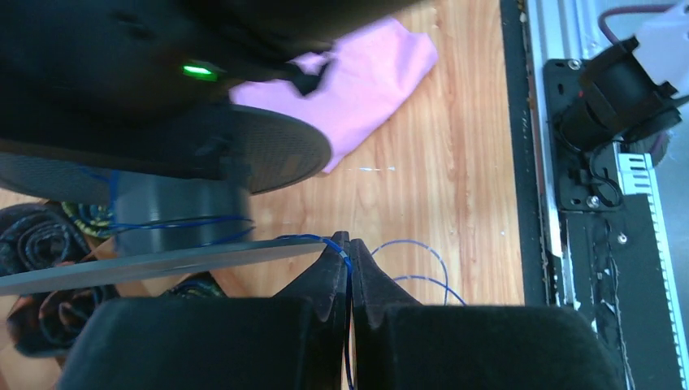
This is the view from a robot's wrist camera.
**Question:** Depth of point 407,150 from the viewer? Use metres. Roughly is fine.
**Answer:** 0.43 metres.

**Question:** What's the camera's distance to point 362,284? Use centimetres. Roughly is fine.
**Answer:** 9 centimetres.

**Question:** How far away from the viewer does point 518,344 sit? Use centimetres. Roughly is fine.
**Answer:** 3 centimetres.

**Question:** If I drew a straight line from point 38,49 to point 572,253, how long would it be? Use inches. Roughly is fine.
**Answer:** 18 inches.

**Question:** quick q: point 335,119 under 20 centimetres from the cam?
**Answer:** No.

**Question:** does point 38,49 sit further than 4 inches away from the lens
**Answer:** No.

